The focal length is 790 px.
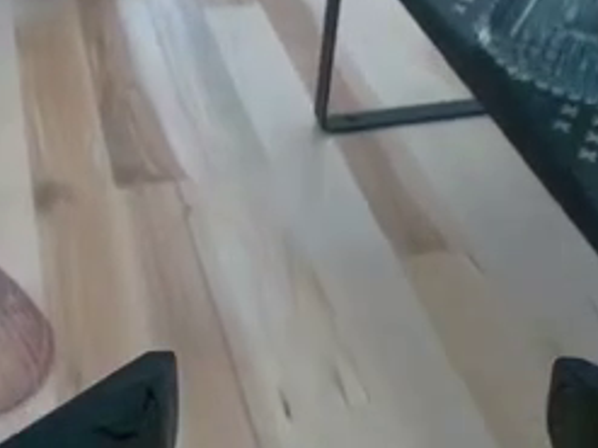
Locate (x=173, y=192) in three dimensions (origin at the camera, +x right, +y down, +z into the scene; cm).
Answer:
(-6.9, -1.7, 43.4)

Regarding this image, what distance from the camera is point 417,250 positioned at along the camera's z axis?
16.50 inches

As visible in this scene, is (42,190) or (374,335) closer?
(374,335)

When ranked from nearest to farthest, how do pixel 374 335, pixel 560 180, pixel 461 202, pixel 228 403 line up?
1. pixel 560 180
2. pixel 228 403
3. pixel 374 335
4. pixel 461 202

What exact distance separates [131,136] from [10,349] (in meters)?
0.177

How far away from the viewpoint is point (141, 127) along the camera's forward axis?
1.560ft

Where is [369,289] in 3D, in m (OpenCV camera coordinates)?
(0.035, 0.033, 0.395)

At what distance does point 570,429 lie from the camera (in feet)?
0.327

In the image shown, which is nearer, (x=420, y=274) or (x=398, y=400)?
(x=398, y=400)

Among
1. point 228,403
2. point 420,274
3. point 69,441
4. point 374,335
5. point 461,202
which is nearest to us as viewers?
point 69,441

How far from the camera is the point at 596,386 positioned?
3.67 inches

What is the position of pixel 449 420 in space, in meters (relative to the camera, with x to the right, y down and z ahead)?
(0.066, 0.086, 0.343)

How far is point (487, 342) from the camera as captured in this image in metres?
0.377

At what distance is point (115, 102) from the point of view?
48.9 cm

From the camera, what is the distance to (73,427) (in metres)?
0.080

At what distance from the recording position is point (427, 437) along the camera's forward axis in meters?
0.336

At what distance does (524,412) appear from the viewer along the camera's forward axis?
0.349 m

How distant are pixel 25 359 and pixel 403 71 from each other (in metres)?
0.327

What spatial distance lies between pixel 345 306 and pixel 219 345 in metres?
0.066

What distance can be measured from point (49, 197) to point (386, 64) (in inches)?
9.81

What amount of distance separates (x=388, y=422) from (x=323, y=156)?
0.598 feet

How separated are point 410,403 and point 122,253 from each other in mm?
161

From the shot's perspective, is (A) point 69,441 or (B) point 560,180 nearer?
(A) point 69,441
